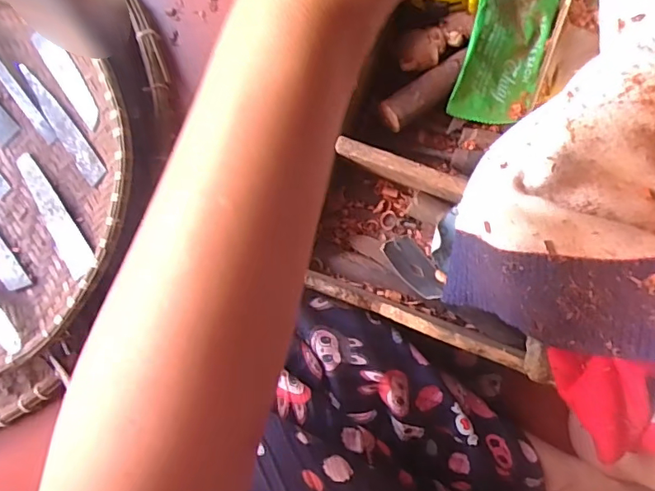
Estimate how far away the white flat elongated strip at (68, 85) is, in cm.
42.5
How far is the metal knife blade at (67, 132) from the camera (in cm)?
42.6
